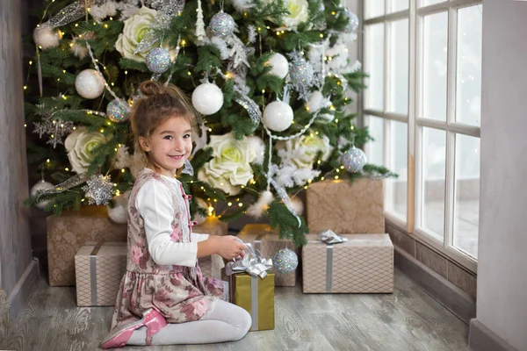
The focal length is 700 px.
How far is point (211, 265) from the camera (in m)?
3.143
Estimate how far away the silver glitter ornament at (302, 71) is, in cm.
326.2
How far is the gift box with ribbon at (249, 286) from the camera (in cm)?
279.1
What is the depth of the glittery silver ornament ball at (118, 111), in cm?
313.5
